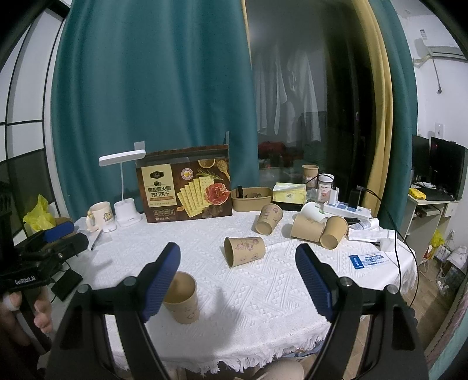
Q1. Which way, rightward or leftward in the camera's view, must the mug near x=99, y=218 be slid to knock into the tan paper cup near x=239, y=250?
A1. Rightward

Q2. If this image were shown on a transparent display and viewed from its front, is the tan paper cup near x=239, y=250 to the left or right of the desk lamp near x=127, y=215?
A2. Right

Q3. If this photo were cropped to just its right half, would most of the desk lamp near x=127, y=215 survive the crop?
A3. No

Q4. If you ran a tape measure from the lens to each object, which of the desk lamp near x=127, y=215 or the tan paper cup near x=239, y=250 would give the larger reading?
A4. The desk lamp

